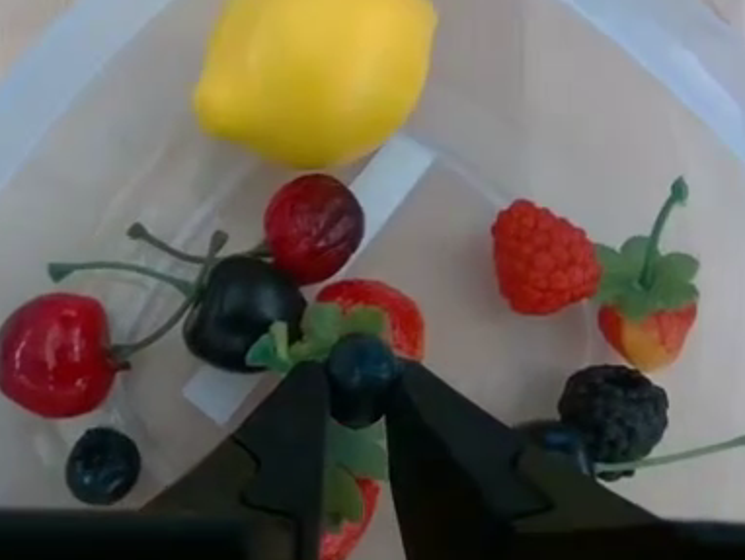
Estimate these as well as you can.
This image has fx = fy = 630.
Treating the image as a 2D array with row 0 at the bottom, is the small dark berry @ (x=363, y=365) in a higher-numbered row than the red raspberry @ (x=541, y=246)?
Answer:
no
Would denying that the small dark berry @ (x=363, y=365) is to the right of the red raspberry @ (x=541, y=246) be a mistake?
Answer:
no
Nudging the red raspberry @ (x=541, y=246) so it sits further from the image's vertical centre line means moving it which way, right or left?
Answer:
right
